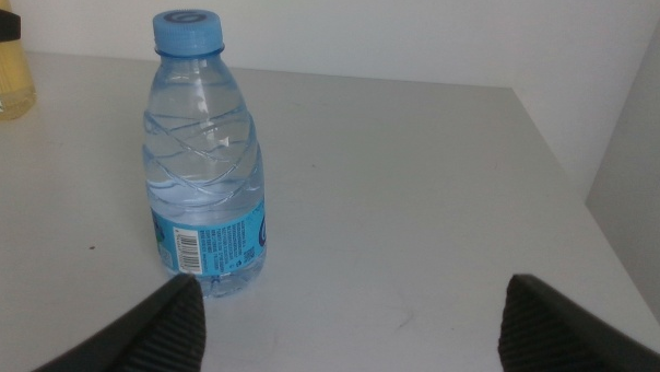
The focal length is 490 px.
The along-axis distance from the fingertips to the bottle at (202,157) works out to 5 inches.
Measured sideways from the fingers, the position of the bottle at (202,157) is 3 inches to the left.
